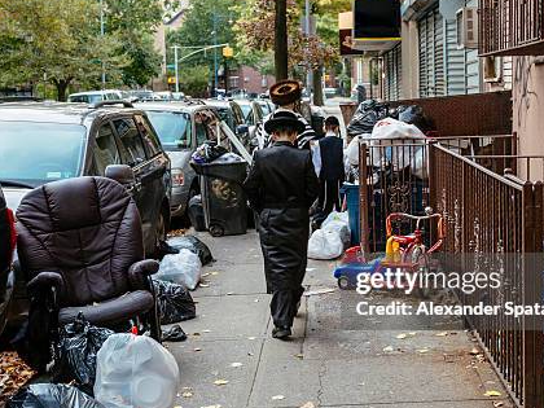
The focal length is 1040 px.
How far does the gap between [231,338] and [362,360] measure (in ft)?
4.31

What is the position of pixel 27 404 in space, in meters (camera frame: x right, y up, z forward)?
(-1.25, -1.03, 5.33)

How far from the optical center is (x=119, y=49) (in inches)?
2403

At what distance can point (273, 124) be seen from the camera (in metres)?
8.09

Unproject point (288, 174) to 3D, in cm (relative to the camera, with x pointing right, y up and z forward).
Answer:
(12, 23, 791)

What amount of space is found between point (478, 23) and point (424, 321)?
590cm

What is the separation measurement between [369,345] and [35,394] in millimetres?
2908

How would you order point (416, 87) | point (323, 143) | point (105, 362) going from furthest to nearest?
point (416, 87) > point (323, 143) > point (105, 362)

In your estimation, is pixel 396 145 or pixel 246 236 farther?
pixel 246 236

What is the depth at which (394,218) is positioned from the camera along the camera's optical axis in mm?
9792

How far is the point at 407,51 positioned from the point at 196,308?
2019 cm

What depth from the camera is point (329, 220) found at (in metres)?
12.1

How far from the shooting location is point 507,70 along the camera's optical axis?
47.1 ft

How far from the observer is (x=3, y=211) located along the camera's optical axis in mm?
6902

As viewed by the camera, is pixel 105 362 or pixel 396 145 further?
pixel 396 145

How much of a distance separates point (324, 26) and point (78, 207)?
51.7 m

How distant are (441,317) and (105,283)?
2.68m

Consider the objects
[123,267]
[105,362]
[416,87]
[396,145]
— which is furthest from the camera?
[416,87]

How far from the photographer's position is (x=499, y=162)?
1254 cm

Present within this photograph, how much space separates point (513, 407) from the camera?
586cm

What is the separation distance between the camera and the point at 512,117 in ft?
44.1

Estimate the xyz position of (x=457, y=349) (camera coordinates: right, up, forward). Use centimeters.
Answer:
(130, -101, 727)
